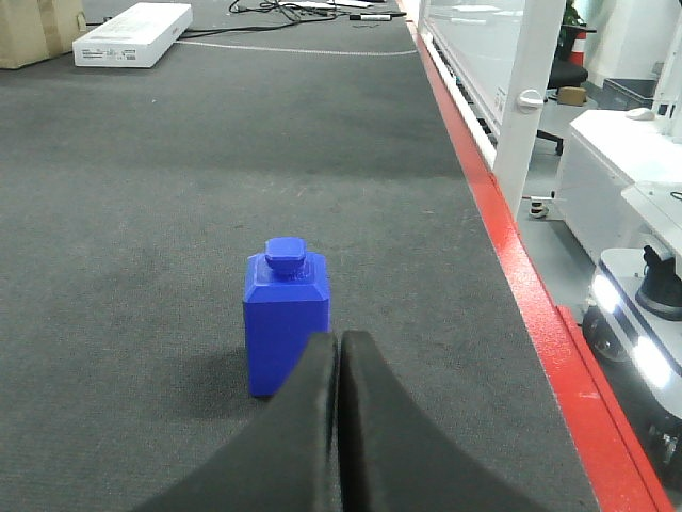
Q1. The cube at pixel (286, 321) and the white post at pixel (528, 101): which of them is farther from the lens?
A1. white post

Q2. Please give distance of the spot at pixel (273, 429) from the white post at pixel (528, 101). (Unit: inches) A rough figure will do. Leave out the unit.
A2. 22

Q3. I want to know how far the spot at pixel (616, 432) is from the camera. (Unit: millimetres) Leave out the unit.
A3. 298

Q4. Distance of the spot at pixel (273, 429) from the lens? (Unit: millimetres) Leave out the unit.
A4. 81

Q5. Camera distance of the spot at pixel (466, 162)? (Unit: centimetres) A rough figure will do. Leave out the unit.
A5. 65

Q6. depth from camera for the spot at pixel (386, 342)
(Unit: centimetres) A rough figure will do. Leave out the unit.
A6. 35

